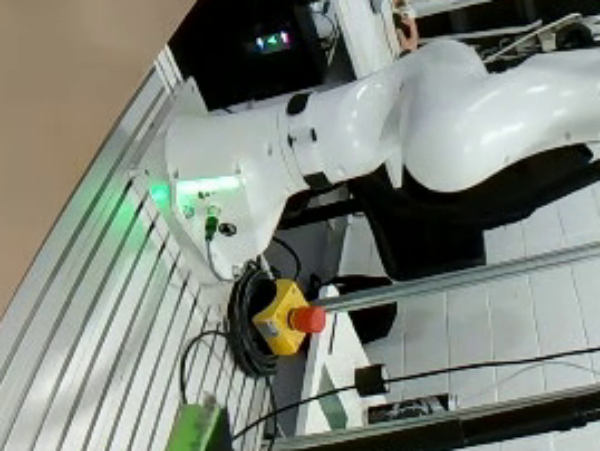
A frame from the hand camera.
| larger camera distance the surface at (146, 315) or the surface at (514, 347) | surface at (514, 347) |
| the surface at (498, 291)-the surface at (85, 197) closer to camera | surface at (85, 197) |
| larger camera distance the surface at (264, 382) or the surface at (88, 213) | surface at (264, 382) |
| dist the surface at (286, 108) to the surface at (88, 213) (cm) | 28.1 |
